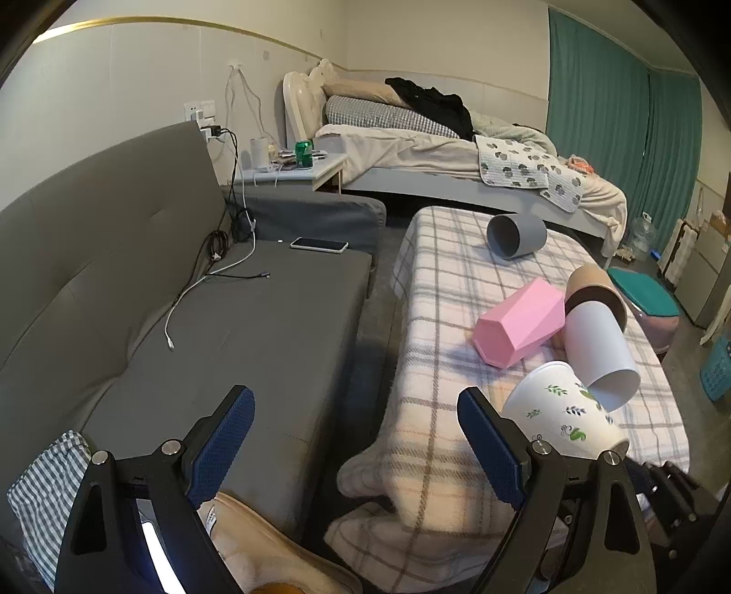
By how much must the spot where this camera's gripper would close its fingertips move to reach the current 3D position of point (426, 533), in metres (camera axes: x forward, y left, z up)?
(0.009, -0.048, -0.110)

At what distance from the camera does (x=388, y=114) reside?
1326 millimetres

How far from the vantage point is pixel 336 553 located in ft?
0.74

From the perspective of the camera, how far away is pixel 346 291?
2.168 ft

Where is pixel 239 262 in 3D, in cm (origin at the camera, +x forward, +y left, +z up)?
(76.4, 33.7, 15.0)

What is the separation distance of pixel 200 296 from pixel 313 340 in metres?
0.34

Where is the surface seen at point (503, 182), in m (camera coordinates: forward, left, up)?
(1.216, -0.783, 0.689)

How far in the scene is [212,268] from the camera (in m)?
0.74

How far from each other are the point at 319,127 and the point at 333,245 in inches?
42.39

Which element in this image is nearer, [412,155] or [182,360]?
[182,360]

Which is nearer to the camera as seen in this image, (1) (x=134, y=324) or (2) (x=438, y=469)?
(2) (x=438, y=469)

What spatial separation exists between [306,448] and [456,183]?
4.578ft

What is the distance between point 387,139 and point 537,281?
1343mm

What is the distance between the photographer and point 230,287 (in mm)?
670

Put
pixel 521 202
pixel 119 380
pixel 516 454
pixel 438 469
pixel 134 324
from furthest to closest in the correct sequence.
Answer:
pixel 521 202 → pixel 134 324 → pixel 119 380 → pixel 438 469 → pixel 516 454

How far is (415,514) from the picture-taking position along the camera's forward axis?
14.9cm

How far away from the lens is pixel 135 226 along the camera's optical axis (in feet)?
1.59

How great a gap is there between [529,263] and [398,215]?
4.325 feet

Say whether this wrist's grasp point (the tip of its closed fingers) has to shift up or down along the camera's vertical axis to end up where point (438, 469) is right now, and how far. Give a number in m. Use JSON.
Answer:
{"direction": "down", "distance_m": 0.076}

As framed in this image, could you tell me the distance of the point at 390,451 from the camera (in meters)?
0.19

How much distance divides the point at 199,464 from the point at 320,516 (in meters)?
0.50

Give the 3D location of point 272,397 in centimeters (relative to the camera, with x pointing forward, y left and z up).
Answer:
(44.7, 13.9, -14.2)

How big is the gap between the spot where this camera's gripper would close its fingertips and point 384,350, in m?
0.80

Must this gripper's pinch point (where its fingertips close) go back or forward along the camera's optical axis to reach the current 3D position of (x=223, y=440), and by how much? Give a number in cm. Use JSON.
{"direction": "back", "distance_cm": 5.1}

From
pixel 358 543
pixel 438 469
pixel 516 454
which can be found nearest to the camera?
pixel 516 454

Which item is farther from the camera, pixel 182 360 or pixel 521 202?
pixel 521 202

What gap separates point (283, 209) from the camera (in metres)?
0.80
